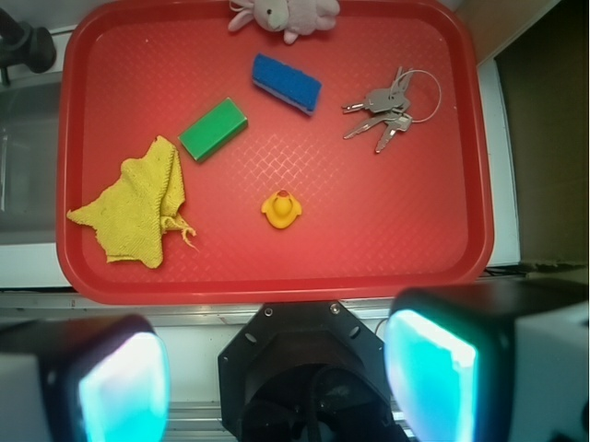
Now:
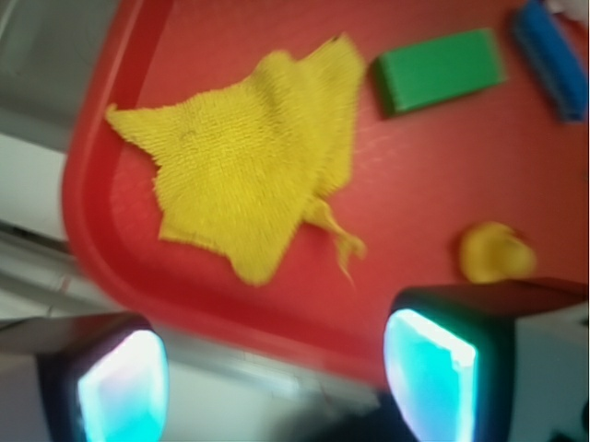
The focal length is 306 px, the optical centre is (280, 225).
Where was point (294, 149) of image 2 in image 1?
[144, 199]
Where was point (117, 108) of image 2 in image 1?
[71, 211]
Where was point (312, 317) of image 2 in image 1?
[200, 278]
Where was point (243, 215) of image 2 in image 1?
[136, 236]
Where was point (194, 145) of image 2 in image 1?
[107, 214]
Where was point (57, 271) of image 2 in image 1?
[68, 299]
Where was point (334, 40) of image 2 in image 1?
[155, 140]
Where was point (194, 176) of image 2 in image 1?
[111, 228]
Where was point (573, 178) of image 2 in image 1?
[331, 142]
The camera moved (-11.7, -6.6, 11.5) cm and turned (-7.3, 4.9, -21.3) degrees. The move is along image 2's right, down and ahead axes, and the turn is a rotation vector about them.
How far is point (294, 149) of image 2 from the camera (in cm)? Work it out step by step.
In image 1: (144, 199)
Lens distortion: small
Corrected for the turn = (144, 199) rotated by (7.3, -4.9, 21.3) degrees = (135, 101)
Shift in x = 135 - 294 = -159 px
Pixels from centre = 135 - 280 = -145 px
Depth = (focal length × move right - pixels from centre × move ahead) / shift = (306 × (-11.7) - (-145) × 11.5) / (-159) = (-3580.2 - (-1667.5)) / (-159) = -1912.7 / (-159) = 12.0 cm
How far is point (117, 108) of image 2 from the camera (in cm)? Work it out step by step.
In image 1: (71, 211)
Lens distortion: too large to triangulate
Estimated depth ≈ 13.0 cm
